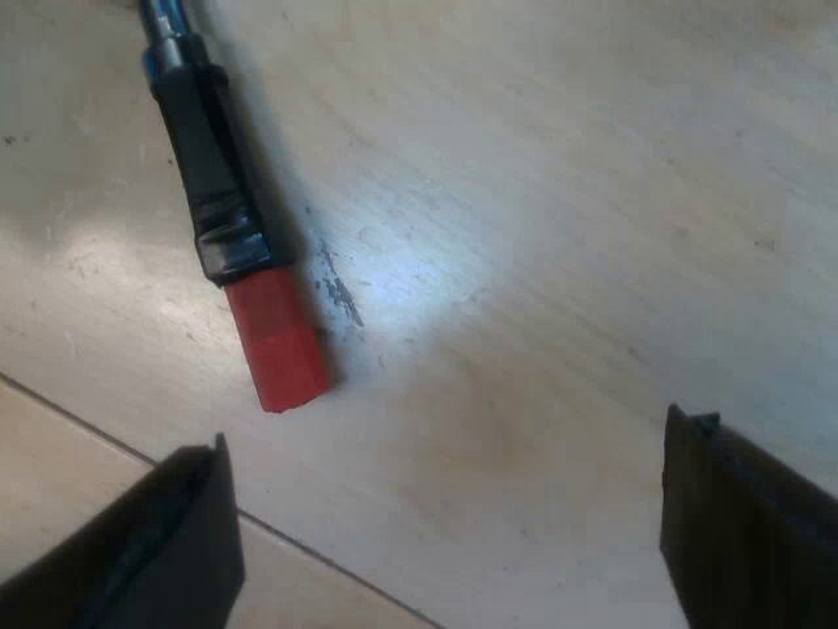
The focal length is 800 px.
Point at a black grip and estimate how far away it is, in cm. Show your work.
Position in the image: (233, 248)
Endpoints: (178, 67), (249, 272)
Apparent span = sqrt((249 - 178)**2 + (272 - 67)**2) = 217 px
Physical span ~ 7.2 cm
Depth = focal length * physical span / apparent span = 800 * 7.2 / 217 = 26.5 cm
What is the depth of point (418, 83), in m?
0.283
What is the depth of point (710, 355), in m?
0.279
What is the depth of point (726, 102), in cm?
27.2
